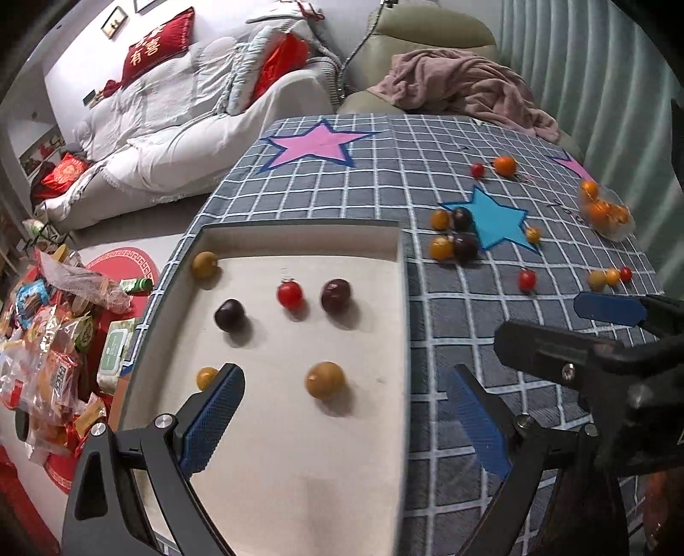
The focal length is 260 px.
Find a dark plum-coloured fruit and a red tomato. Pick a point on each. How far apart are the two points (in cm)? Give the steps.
Dark plum-coloured fruit: at (229, 315), depth ≈ 19.7 cm
Red tomato: at (290, 296), depth ≈ 20.8 cm
Gap across the image ≈ 5.2 cm
Depth gap = 20.8 - 19.7 = 1.1 cm
Total distance = √(gap across the image² + depth gap²) = √(5.2² + 1.1²) = 5.3 cm
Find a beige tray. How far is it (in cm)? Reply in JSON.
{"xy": [302, 475], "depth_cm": 14.4}
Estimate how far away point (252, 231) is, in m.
0.252
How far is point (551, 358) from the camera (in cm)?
6.3
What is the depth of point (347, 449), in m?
0.154
